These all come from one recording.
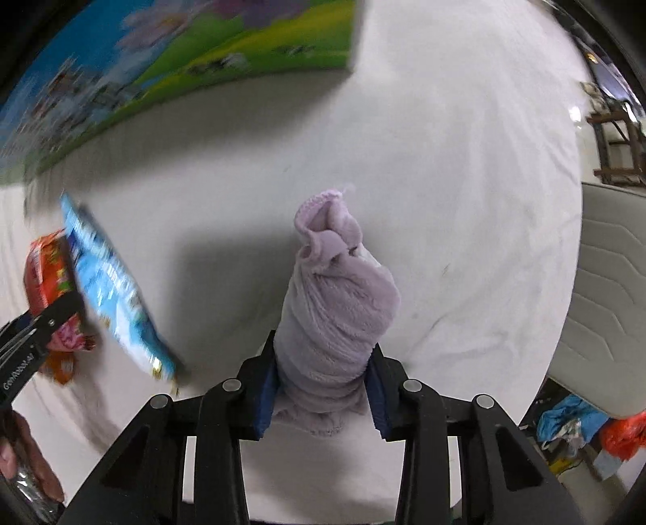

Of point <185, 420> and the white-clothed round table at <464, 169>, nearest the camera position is point <185, 420>.
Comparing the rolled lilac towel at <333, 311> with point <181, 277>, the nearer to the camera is the rolled lilac towel at <333, 311>.
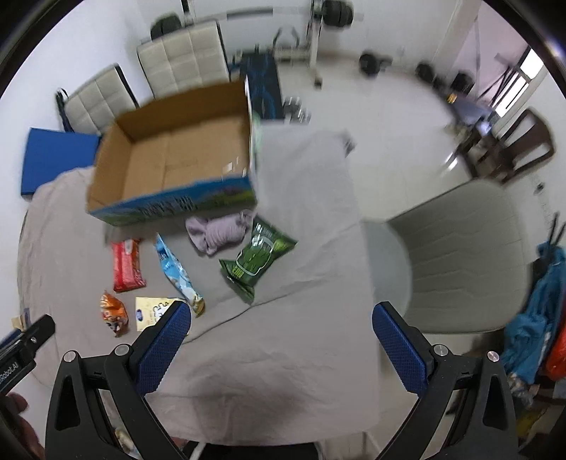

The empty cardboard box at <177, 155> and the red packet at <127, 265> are 25.3cm apart.
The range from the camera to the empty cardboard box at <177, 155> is 41.2cm.
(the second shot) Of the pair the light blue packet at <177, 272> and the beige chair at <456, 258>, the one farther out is the beige chair.
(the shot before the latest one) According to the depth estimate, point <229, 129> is 10.3cm from the camera.
